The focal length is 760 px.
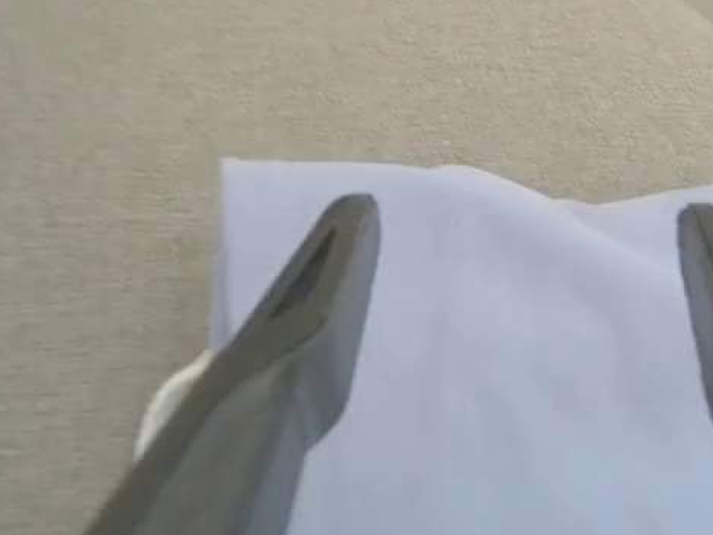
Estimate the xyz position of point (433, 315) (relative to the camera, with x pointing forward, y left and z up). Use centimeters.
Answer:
(18.6, -1.9, -1.1)

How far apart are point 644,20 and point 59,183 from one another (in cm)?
26.1

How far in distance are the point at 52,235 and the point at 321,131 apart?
91mm

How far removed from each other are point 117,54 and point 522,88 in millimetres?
156

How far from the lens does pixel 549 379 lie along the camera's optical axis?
0.600 feet

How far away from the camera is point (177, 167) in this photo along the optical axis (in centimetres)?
26.2

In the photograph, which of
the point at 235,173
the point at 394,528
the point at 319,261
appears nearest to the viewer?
the point at 319,261

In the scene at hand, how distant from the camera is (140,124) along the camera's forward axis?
274 millimetres

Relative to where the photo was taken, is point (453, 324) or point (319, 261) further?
point (453, 324)

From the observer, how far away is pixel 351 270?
0.096 meters

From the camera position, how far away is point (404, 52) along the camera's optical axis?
306 millimetres

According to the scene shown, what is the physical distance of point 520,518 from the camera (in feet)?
0.562

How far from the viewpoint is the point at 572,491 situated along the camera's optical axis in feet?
0.577

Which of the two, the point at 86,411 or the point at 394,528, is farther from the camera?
the point at 86,411

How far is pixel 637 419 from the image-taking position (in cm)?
18.2

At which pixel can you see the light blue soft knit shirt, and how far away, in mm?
(514,523), 171 mm

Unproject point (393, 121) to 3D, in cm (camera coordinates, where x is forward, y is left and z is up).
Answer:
(28.1, -1.4, 5.4)

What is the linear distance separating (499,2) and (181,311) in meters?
0.204
